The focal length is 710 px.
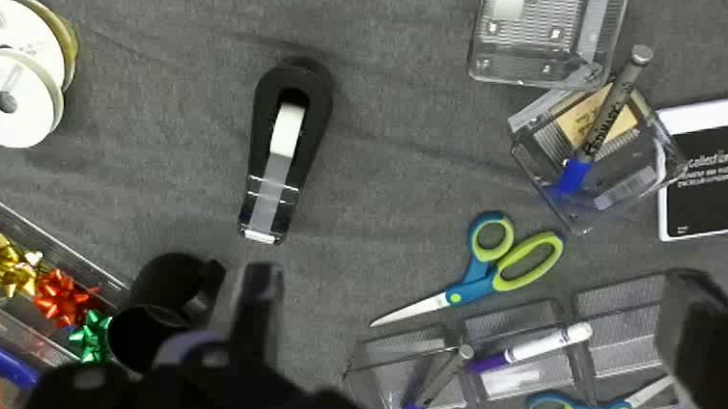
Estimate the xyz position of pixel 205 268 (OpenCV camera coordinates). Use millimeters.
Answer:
(-156, 63, 688)

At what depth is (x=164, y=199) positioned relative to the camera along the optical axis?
2.240 ft

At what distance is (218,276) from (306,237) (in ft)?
0.32

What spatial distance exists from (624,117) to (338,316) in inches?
13.19

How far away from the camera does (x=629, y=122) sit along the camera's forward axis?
605mm

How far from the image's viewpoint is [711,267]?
26.60 inches

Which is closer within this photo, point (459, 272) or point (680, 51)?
point (680, 51)

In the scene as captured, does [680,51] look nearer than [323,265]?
Yes

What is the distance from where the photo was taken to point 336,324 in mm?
734

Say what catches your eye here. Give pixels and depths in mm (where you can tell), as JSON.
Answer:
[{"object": "black tape dispenser", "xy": [286, 146], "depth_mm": 586}, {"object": "blue-capped grey marker", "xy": [440, 381], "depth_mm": 738}, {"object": "blue cap", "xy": [573, 177], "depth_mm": 613}, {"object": "small clear box", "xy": [657, 154]}, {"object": "purple-capped white marker", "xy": [538, 345], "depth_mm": 668}]

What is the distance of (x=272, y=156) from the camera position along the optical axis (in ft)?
1.96

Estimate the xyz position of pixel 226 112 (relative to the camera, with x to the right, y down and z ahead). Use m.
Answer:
(-0.124, -0.083, 0.638)

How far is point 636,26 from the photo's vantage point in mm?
582

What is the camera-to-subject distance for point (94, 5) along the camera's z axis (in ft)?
1.98

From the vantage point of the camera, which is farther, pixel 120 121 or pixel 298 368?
pixel 298 368

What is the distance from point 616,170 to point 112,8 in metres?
0.46

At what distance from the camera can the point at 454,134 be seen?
24.94 inches

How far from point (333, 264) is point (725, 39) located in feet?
1.29
